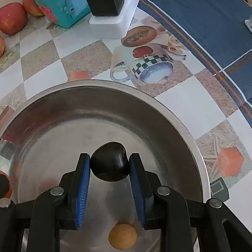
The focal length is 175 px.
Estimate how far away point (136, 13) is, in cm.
24.5
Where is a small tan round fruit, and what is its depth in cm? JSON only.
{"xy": [123, 236], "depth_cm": 12.0}
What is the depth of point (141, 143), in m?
0.165
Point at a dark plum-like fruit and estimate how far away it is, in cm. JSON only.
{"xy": [110, 166], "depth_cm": 11.1}
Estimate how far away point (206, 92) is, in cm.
16.9
